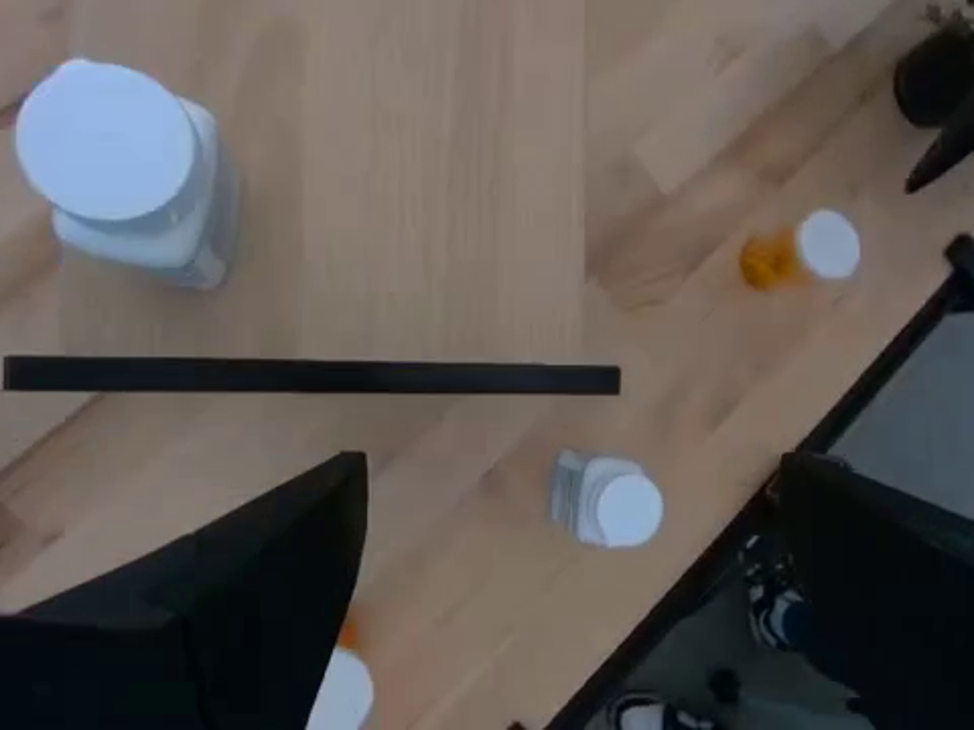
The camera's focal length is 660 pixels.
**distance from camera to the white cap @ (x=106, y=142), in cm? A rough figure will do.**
16 cm

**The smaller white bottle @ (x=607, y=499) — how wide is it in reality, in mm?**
51 mm

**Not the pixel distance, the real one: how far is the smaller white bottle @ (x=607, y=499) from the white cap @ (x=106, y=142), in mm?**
274 mm

